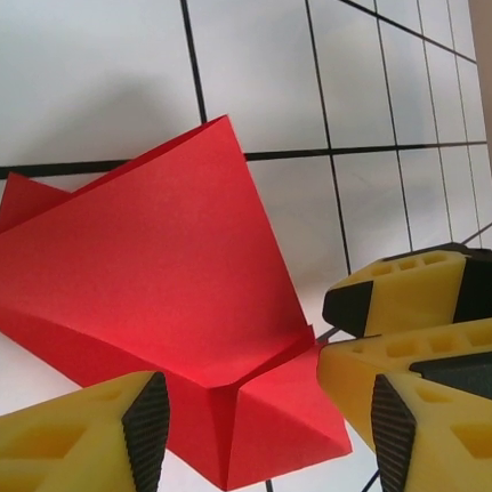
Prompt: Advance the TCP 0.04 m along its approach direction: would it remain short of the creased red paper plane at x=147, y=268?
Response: Yep

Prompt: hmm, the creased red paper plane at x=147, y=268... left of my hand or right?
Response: Left

